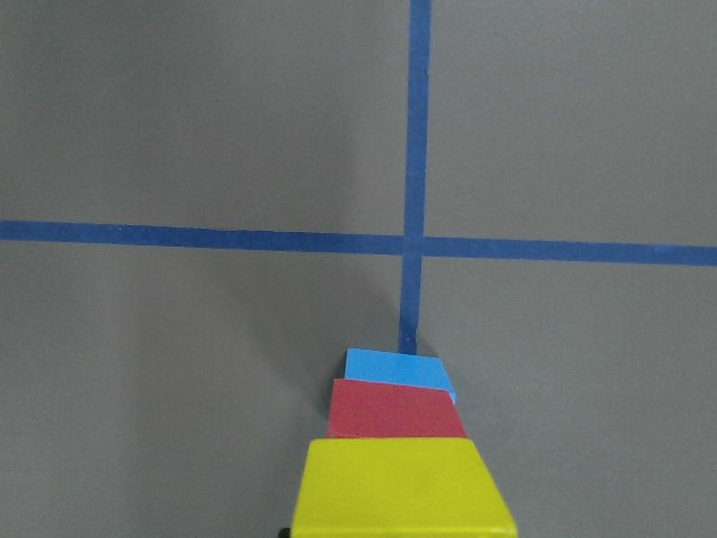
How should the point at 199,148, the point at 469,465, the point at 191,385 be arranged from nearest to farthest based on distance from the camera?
1. the point at 469,465
2. the point at 199,148
3. the point at 191,385

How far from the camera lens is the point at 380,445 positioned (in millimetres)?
153

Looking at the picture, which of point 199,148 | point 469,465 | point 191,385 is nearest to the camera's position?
point 469,465

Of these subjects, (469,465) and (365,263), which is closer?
(469,465)

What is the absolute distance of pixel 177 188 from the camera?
0.259 m

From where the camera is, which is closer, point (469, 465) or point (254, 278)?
point (469, 465)

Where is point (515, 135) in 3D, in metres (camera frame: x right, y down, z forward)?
(0.077, -0.066, 0.253)

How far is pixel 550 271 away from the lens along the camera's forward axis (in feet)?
0.868

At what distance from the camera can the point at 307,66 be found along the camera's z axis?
24.9cm

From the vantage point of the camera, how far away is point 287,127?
254 mm

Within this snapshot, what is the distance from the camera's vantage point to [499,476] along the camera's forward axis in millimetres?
283

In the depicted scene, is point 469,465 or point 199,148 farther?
point 199,148

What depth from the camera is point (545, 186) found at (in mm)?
258

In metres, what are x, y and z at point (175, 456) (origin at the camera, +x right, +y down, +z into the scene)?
(-0.100, 0.101, 0.283)

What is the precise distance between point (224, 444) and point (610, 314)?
0.215m

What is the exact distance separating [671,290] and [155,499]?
297mm

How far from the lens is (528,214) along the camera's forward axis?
26.0 cm

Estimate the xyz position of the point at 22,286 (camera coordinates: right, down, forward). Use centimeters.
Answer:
(-17.3, 0.8, 26.8)

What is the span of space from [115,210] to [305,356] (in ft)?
0.397

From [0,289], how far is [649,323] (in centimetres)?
33.6

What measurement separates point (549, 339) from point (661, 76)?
0.454 feet

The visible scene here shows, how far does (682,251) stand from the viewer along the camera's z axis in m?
0.262

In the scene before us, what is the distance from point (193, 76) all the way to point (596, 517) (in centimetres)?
31.4
